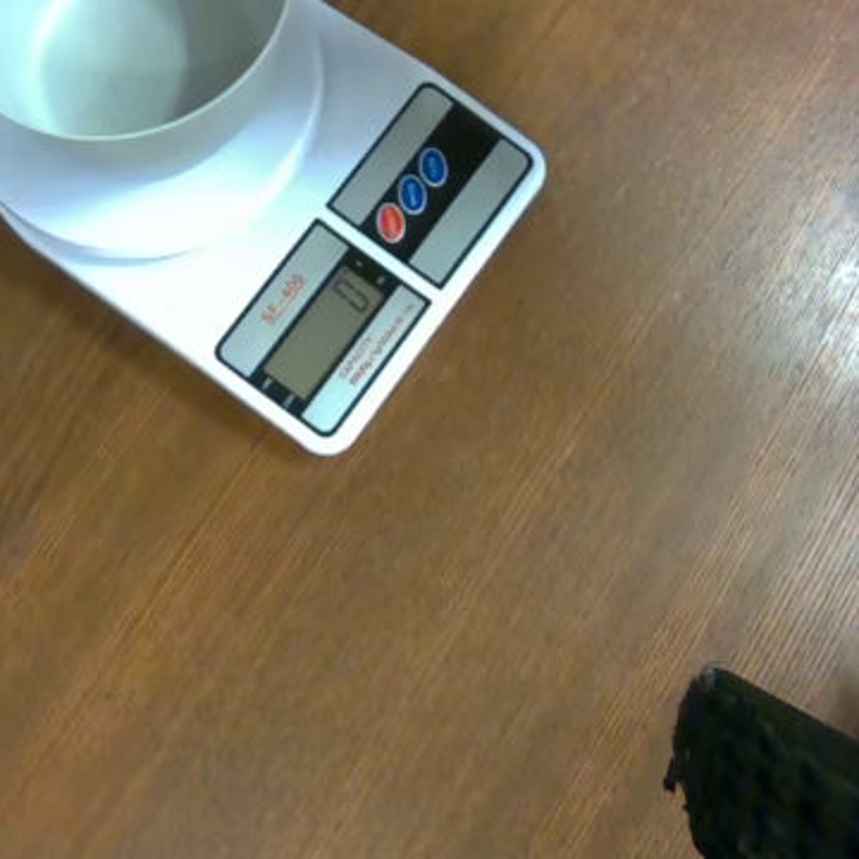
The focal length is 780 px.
side-to-side offset of the scale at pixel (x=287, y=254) from fingertips
(in cm) Use signs: + is right.
-1.6
vertical gripper-frame offset to the scale in cm? Positive means up.
0.1
How far in front of the end effector tip, along its axis, is the scale in cm?
23.1
